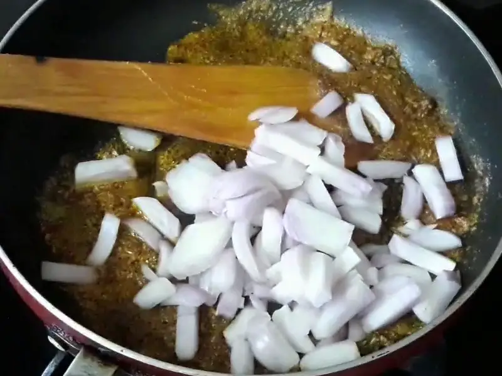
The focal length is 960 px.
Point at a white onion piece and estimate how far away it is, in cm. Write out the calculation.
Pixel: (420, 255)
Endpoints: (389, 242), (453, 269)
Span in the image = sqrt((453 - 389)^2 + (269 - 242)^2) = 69 px
Actual span: about 3.2 cm
Distance = focal length * actual span / span in the image = 960 * 3.2 / 69 = 44.5 cm
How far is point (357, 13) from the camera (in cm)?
50.8
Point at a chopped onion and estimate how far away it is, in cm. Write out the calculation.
Pixel: (316, 227)
Endpoints: (284, 212), (347, 243)
Span in the image = sqrt((347 - 284)^2 + (243 - 212)^2) = 70 px
Actual span: about 3.2 cm
Distance = focal length * actual span / span in the image = 960 * 3.2 / 70 = 43.9 cm
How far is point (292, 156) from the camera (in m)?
0.459
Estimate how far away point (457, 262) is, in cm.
44.7
